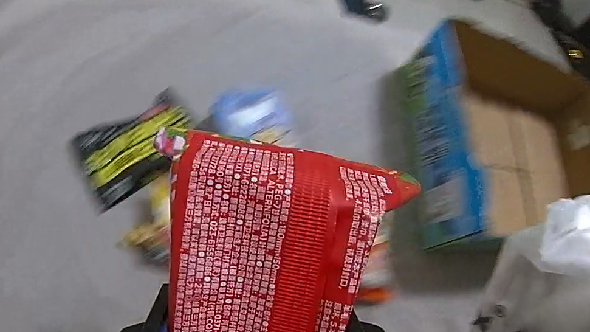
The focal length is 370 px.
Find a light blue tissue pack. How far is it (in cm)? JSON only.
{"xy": [253, 110], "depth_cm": 34.3}
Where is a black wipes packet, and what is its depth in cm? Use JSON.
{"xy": [125, 152], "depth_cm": 33.1}
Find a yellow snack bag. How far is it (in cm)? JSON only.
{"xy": [155, 219], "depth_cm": 29.5}
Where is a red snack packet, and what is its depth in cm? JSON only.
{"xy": [271, 268], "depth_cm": 7.5}
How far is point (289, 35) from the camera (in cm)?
41.3
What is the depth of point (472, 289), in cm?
34.9
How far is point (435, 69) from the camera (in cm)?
33.8
